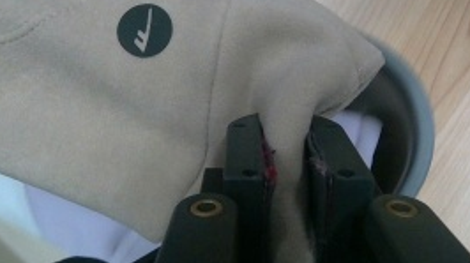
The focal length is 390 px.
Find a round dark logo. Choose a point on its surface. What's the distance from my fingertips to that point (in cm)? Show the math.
Where the fingertips would meet: at (278, 161), depth ~ 11.4 cm
Round dark logo: at (145, 25), depth ~ 14.8 cm
Ahead = object depth - fingertip depth = 14.8 - 11.4 = 3.4 cm
Right of the fingertips ~ -4.8 cm
Down from the fingertips ~ -5.0 cm
Total distance = sqrt(ahead**2 + right**2 + down**2) = sqrt(3.4**2 + (-4.8)**2 + (-5.0)**2) = 7.7 cm
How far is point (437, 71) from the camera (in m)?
0.207
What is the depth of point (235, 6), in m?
0.141
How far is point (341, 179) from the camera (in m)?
0.076
